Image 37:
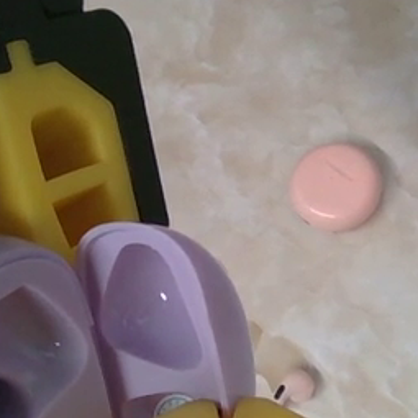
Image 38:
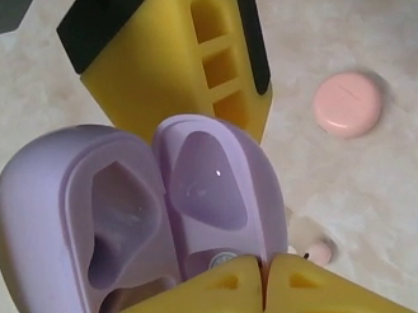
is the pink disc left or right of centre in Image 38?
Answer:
Right
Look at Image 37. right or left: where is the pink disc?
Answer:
Right
